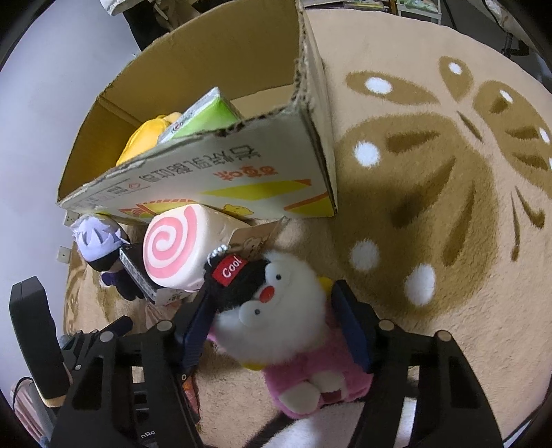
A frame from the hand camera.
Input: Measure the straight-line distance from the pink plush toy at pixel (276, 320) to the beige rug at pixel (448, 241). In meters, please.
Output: around 0.126m
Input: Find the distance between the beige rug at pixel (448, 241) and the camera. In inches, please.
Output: around 4.4in
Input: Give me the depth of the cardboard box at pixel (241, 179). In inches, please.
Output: around 3.4in
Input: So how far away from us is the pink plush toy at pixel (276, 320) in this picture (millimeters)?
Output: around 95mm
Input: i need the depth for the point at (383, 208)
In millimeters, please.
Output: around 134mm
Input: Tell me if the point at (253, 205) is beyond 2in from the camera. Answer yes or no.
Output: yes
